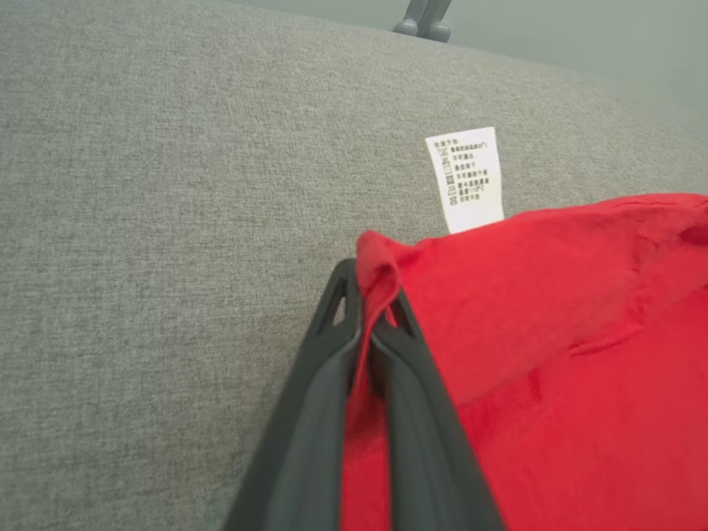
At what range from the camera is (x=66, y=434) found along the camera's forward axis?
4.56 inches

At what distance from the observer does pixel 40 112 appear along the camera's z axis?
16.8 centimetres

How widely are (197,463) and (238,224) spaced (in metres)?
0.087

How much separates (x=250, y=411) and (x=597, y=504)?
13.4cm

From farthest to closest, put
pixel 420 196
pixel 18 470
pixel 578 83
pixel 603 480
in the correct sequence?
pixel 578 83, pixel 420 196, pixel 603 480, pixel 18 470

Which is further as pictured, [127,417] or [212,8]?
[212,8]

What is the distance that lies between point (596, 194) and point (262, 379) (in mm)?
229

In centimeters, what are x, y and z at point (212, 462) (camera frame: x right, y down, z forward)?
(-4.2, 5.9, 12.4)

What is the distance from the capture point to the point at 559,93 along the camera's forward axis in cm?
31.9

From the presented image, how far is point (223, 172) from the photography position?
0.179 metres

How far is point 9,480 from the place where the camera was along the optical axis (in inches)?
4.21

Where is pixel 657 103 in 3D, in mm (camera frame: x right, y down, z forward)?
(278, -148, 373)

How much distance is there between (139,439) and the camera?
0.396ft

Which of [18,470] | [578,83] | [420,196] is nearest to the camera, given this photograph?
[18,470]

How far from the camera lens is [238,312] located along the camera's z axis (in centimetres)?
14.9

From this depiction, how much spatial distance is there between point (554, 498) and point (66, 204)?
0.208 meters

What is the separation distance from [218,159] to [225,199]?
0.075 ft

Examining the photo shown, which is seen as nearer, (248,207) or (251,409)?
(251,409)

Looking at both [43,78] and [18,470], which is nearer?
[18,470]

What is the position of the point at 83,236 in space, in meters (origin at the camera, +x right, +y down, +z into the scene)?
(-0.096, -0.010, 0.145)

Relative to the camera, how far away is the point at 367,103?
23.7 cm

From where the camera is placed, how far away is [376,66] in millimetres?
264

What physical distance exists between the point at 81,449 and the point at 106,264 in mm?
60
